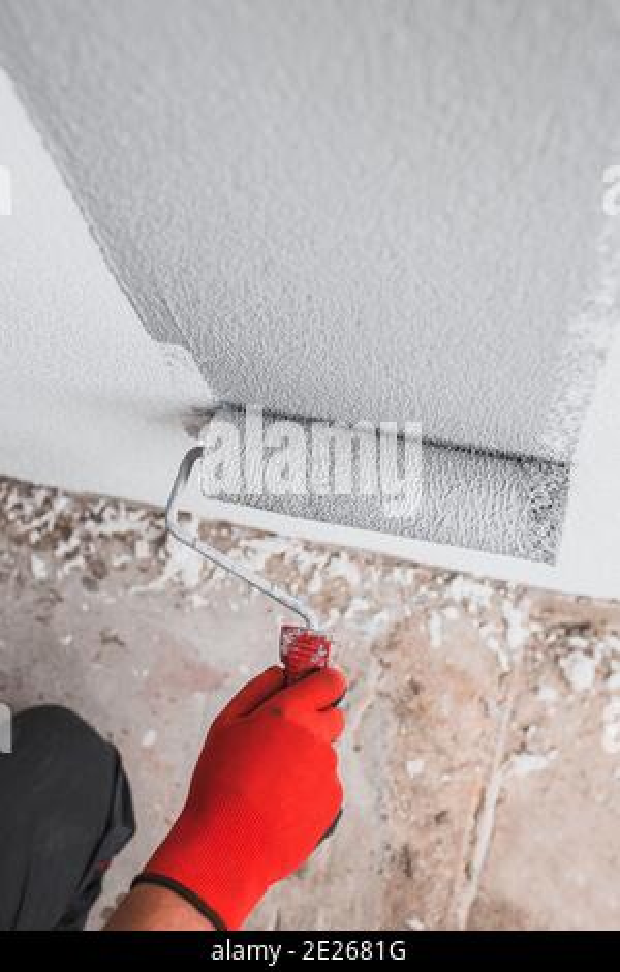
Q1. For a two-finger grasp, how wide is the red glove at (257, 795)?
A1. roughly 3.8 inches

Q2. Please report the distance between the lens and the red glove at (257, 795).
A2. roughly 32.5 inches

